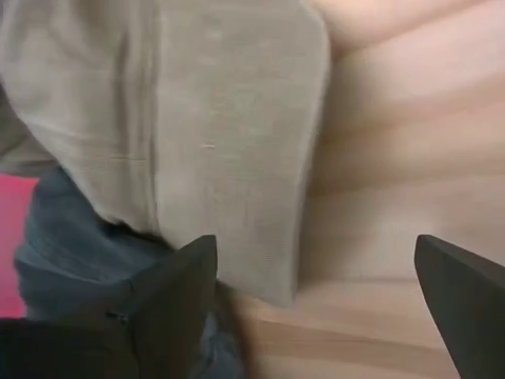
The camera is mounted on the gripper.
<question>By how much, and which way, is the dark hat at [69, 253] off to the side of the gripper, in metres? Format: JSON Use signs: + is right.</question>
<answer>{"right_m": -0.12}</answer>
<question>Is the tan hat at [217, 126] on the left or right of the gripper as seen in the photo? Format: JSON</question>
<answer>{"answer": "left"}</answer>
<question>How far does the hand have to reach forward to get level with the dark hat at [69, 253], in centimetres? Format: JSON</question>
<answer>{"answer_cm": 5}</answer>
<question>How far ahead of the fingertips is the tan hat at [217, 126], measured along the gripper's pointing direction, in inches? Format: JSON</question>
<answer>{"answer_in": 1}</answer>
